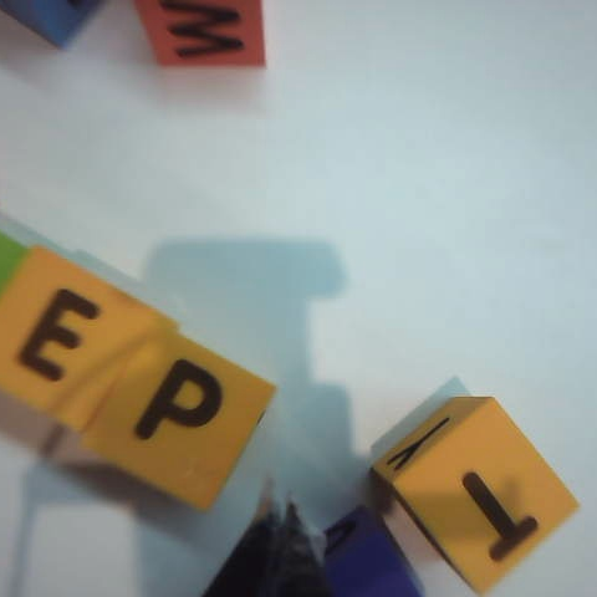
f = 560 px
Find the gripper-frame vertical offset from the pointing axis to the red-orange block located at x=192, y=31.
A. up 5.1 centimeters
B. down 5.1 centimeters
A.
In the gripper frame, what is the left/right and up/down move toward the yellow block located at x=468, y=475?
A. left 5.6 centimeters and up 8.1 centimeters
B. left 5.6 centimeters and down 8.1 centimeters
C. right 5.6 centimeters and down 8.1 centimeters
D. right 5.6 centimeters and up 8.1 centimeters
C.
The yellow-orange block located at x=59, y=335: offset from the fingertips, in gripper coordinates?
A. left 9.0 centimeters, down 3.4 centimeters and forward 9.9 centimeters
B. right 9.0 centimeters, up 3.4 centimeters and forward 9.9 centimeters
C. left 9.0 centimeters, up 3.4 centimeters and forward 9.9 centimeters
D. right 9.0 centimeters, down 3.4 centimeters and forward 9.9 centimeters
A.
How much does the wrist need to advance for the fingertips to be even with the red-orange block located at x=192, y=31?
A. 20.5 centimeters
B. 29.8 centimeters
A.
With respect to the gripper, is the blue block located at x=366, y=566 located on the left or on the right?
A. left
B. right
B.
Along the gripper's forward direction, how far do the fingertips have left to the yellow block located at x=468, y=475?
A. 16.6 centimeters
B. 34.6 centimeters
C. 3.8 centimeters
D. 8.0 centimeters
D.
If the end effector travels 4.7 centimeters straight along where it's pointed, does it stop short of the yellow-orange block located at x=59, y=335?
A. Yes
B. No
A.
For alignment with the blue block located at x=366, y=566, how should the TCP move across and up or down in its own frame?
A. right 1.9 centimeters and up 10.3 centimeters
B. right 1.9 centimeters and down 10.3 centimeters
B.
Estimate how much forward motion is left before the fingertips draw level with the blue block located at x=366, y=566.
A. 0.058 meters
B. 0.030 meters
A.
